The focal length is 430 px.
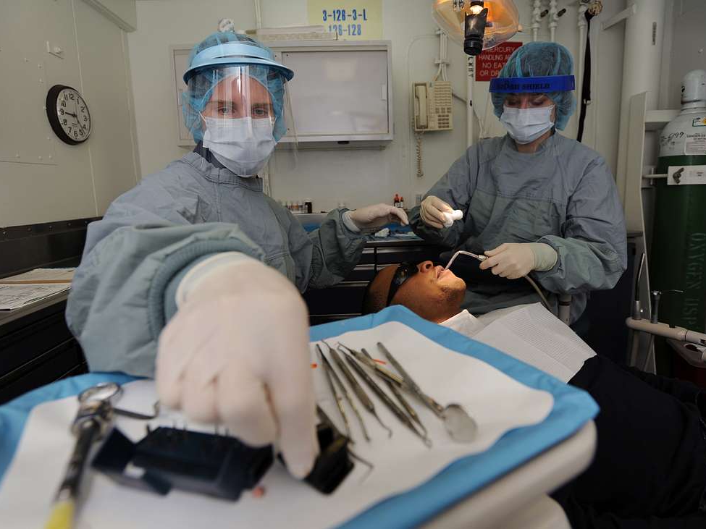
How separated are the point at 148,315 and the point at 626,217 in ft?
9.35

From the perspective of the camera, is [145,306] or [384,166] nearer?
[145,306]

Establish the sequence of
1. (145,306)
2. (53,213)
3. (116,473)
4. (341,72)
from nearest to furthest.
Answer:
1. (116,473)
2. (145,306)
3. (53,213)
4. (341,72)

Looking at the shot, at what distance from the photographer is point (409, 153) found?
10.4ft

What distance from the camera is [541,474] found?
1.58 ft

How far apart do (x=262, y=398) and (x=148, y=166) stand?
10.6ft

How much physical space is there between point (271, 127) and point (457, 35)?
107 cm

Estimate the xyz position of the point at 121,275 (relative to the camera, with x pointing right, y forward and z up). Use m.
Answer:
(-0.34, 0.63, -0.02)

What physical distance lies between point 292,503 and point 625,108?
3169mm

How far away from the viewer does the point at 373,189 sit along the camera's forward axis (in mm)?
3223

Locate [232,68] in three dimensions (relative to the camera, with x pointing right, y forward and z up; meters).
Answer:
(-0.33, 1.19, 0.54)

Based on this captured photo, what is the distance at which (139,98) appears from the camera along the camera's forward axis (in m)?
3.10

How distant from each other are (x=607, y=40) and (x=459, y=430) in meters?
3.47

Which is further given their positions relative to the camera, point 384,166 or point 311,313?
point 384,166

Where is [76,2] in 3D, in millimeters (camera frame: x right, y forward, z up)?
(-1596, 2493, 1513)

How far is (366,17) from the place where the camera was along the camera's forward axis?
3.04 metres

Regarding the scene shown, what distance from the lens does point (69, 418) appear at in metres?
0.57

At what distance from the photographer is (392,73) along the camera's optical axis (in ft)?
10.0

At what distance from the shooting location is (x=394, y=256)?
2627mm

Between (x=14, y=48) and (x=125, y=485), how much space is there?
2.40 meters

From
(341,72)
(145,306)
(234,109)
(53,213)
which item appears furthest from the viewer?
(341,72)

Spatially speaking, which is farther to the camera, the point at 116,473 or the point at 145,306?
the point at 145,306

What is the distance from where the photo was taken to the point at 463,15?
1.75 metres
